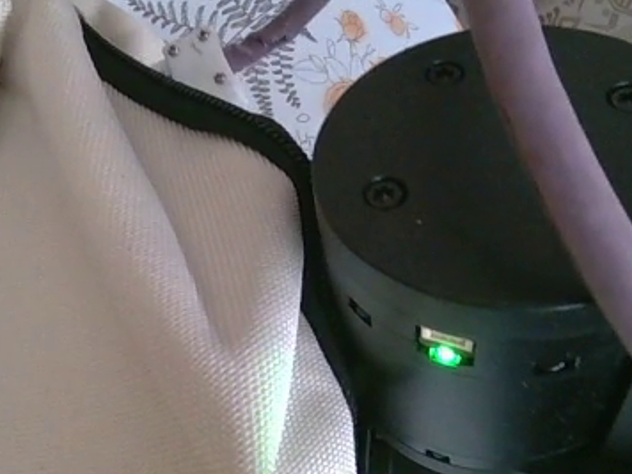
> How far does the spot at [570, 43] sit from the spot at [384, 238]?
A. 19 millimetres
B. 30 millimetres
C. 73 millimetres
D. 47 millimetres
D. 47 millimetres
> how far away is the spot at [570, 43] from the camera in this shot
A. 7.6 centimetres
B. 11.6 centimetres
B. 11.6 centimetres
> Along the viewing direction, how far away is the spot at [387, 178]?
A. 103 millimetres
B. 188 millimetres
A. 103 millimetres
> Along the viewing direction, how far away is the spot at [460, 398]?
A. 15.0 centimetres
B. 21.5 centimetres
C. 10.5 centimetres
C. 10.5 centimetres
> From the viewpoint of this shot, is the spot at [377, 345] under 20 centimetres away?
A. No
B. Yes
B. Yes
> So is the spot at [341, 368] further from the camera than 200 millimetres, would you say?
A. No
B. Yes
A. No
